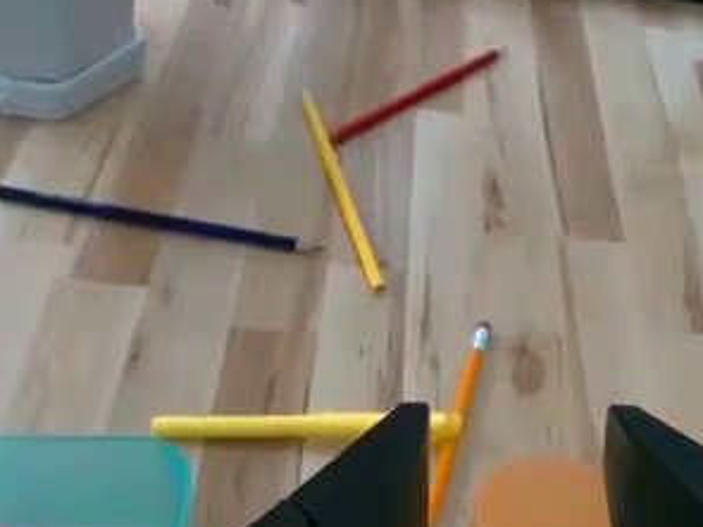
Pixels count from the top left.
Query: In this picture, how far from the camera is the surface at (551, 342) (centimeters)?
Result: 40.5 cm.
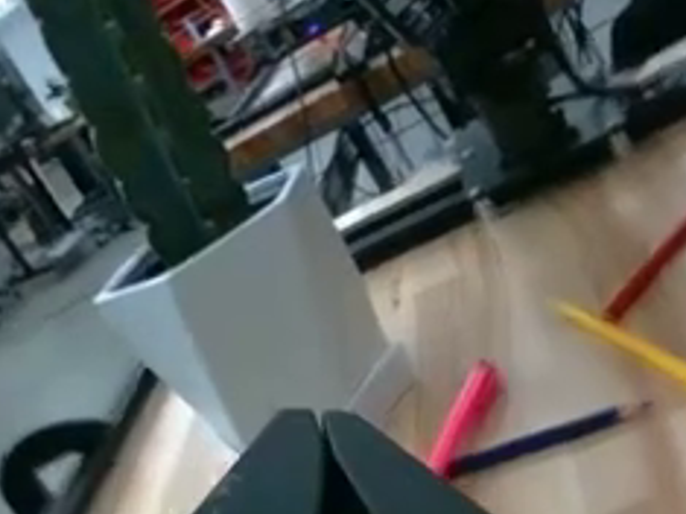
Query: In this picture, how far from the camera is the surface at (652, 430) (centimeters)?
Result: 41.5 cm.
